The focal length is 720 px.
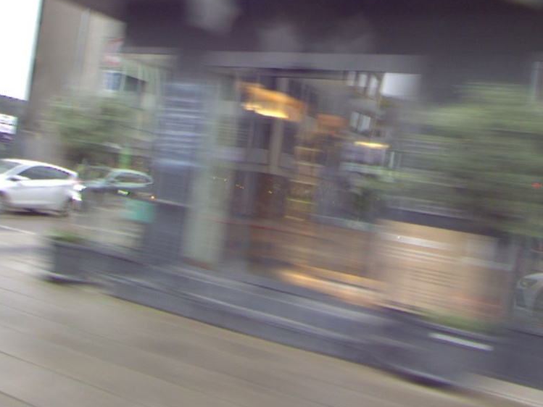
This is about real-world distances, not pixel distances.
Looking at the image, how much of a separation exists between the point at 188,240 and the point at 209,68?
197cm

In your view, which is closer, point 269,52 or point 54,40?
point 269,52

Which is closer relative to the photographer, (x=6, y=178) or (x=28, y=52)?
(x=6, y=178)

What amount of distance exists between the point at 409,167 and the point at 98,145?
3440 mm

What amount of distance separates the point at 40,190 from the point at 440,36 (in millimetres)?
15181

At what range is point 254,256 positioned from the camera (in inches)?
449

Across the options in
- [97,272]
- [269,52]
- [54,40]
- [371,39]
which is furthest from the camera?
[54,40]

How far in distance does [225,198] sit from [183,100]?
224 centimetres

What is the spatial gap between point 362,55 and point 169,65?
2.63 meters

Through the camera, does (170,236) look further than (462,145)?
Yes

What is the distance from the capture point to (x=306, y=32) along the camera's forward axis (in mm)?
7675

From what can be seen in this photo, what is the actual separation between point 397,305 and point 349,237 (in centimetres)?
219

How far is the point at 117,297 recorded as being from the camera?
788 cm

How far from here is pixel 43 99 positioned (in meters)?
33.0

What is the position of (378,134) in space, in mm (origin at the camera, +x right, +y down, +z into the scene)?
(2378, -1484, 15841)

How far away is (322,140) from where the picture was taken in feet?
41.5

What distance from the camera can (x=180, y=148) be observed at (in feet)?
28.1

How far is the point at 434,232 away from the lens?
22.0 ft

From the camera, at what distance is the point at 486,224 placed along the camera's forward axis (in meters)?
6.43

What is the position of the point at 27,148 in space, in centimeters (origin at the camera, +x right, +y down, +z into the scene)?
(-1136, -247, 3334)

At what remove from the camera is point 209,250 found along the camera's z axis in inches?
339

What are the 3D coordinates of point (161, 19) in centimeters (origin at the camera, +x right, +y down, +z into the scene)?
(-137, -221, 889)

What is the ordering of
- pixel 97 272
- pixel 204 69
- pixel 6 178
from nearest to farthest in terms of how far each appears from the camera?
pixel 204 69 → pixel 97 272 → pixel 6 178
